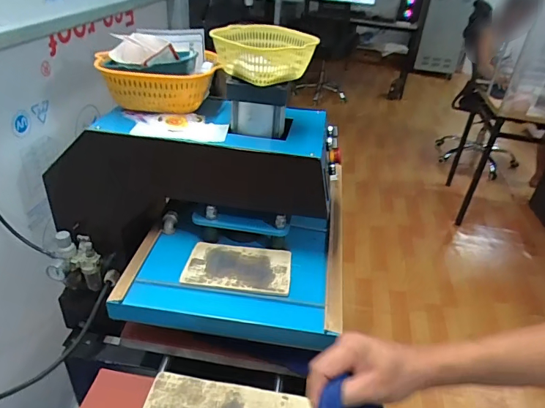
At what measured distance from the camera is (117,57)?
2.884 ft

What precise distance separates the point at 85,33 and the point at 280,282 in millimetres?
830

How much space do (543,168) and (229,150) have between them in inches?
89.17

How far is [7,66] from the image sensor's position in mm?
806

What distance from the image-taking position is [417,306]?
201.3 centimetres

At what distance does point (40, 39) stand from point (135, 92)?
304mm

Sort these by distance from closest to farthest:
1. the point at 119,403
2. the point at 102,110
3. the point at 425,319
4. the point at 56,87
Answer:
the point at 119,403, the point at 56,87, the point at 102,110, the point at 425,319

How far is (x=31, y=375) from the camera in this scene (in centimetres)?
94.6

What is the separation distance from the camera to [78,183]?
33.32 inches

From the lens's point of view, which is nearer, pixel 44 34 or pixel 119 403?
pixel 119 403

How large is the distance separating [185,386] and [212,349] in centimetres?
8.8

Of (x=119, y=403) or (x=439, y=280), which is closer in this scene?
(x=119, y=403)

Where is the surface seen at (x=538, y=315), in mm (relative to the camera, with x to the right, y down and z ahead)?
(1238, 521, 1952)

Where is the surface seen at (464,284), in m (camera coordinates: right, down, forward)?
(0.941, 0.394, 2.056)

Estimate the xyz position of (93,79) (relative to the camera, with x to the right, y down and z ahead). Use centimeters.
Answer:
(-48.4, -33.8, 113.1)

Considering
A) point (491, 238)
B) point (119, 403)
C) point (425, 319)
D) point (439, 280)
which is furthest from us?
point (491, 238)

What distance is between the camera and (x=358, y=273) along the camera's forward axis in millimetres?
2029

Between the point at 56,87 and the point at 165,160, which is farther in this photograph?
the point at 56,87

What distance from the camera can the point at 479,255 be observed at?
7.285 feet

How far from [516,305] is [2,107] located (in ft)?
7.040

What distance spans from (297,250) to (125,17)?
0.929m

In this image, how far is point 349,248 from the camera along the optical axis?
6.758ft

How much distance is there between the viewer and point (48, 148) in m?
1.004
